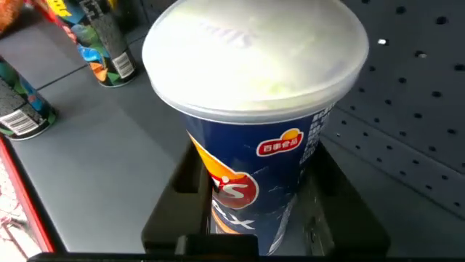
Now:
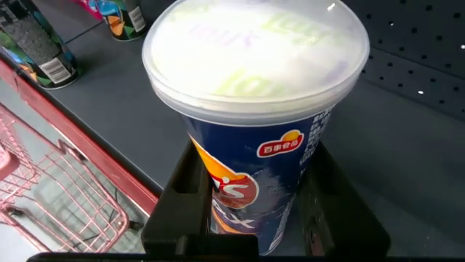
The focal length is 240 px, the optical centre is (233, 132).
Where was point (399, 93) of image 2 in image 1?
[426, 194]
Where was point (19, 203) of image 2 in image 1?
[20, 216]
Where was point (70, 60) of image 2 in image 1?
[38, 109]
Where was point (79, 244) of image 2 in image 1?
out of view
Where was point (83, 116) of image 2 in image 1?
[37, 180]
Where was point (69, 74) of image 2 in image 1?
[36, 125]
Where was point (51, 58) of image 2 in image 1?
[12, 110]
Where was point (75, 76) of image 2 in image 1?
[45, 126]
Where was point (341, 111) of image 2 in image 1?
hidden
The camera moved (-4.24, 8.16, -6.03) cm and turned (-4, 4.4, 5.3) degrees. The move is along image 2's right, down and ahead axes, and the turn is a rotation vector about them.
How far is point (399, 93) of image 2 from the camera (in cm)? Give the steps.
Match in image 1: (426, 194)
Lens distortion: small
Corrected for the turn = (426, 194) rotated by (4, -4.4, -5.3) degrees = (399, 158)
Disparity in y = 158 - 93 = 65 px
Pixels from centre = 158 - 132 = 26 px
Depth = (focal length · move down - pixels from centre · move ahead) / disparity = (240 · 8.16 - 26 · (-6.03)) / 65 = (1958.4 - (-156.78)) / 65 = 2115.18 / 65 = 32.5 cm
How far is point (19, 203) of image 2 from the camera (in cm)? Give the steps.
Match in image 1: (20, 216)
Lens distortion: small
Corrected for the turn = (20, 216) rotated by (4, -4.4, -5.3) degrees = (-1, 224)
Disparity in y = 224 - 203 = 21 px
Pixels from centre = 224 - 132 = 92 px
Depth = (focal length · move down - pixels from centre · move ahead) / disparity = (240 · 8.16 - 92 · (-6.03)) / 21 = (1958.4 - (-554.76)) / 21 = 2513.16 / 21 = 119.7 cm
